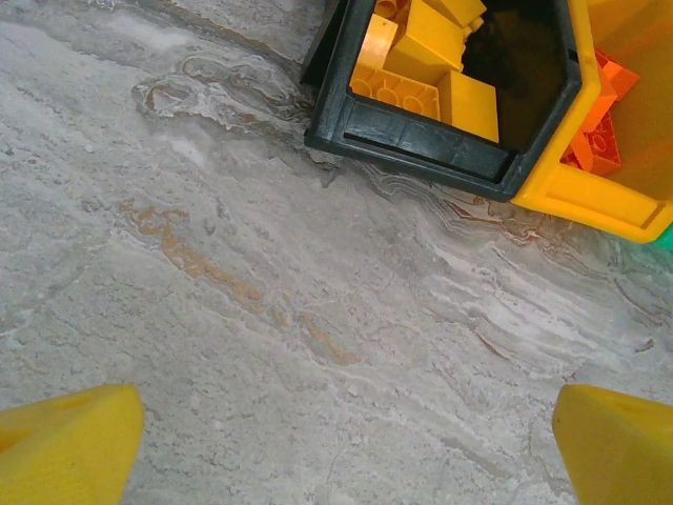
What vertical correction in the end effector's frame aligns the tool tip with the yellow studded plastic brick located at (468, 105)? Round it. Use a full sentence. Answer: The up/down offset of the yellow studded plastic brick located at (468, 105) from the tool axis, in the tool frame, is 5 centimeters up.
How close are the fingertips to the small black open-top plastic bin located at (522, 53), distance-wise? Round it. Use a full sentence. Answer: The distance separating the small black open-top plastic bin located at (522, 53) from the fingertips is 22 centimeters.
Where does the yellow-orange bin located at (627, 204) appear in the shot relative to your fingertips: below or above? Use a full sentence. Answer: The yellow-orange bin located at (627, 204) appears above the fingertips in the shot.
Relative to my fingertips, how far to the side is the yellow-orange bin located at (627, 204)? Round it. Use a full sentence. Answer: The lateral offset of the yellow-orange bin located at (627, 204) from the gripper fingertips is 17 centimeters to the right.
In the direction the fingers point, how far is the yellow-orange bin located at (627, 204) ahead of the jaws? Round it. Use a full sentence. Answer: Only counting the approach direction, the yellow-orange bin located at (627, 204) is forward of the fingertip plane by 17 centimeters.
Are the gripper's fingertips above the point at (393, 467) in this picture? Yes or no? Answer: Yes.
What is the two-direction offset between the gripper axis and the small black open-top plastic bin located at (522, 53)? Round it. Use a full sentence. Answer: In the gripper frame, pointing the fingers straight at the small black open-top plastic bin located at (522, 53) calls for a shift of 10 centimeters to the right and 7 centimeters up.
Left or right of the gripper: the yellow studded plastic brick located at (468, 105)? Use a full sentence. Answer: In the photo, the yellow studded plastic brick located at (468, 105) is found to the right of the gripper.
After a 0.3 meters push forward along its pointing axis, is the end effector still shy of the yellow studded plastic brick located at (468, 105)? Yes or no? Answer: No.
